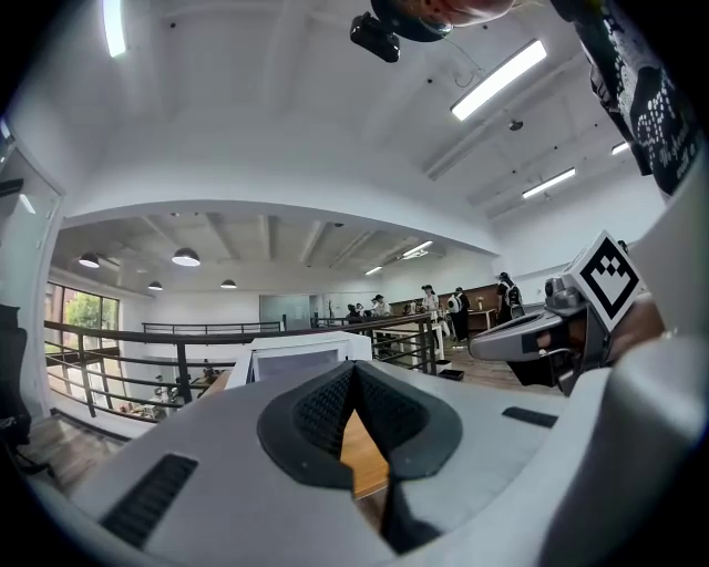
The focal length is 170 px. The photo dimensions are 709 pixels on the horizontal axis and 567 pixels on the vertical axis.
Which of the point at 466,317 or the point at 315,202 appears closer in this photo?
the point at 315,202

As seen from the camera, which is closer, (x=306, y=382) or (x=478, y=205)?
(x=306, y=382)

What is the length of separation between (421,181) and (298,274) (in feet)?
14.747

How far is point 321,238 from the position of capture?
445.7cm

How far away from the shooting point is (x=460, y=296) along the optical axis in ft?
14.574

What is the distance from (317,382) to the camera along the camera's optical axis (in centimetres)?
7.8

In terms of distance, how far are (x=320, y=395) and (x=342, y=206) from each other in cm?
185.8

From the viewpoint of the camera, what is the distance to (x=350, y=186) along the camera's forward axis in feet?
6.022

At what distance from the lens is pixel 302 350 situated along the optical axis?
52.5cm

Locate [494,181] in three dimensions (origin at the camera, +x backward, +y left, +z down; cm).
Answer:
(-259.5, -300.3, -214.0)

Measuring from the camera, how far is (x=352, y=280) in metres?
5.721

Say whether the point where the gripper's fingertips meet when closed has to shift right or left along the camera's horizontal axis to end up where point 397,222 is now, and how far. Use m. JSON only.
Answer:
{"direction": "right", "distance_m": 0.552}

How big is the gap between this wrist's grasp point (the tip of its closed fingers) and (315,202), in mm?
1745

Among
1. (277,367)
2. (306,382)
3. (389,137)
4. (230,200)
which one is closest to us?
(306,382)

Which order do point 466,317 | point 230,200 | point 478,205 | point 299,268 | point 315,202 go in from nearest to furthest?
point 230,200
point 315,202
point 478,205
point 466,317
point 299,268

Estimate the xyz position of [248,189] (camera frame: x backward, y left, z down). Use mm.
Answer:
(-1304, 978, -861)

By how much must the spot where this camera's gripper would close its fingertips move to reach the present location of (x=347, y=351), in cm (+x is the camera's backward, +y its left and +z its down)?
(-48.1, 3.0, 20.6)

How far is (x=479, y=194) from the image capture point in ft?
10.045

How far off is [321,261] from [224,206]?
4466mm

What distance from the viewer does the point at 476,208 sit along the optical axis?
338.1 centimetres

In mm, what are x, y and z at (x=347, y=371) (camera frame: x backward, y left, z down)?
(-97, 4, 56)

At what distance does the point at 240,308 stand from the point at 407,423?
565.6cm

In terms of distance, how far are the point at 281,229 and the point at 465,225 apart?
13.880 ft

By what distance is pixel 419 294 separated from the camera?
536.5 cm

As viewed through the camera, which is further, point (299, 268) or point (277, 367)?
point (299, 268)

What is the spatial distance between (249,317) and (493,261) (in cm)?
719.7

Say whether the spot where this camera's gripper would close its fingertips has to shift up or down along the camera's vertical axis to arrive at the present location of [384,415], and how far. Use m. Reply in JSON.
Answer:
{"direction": "down", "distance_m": 0.020}
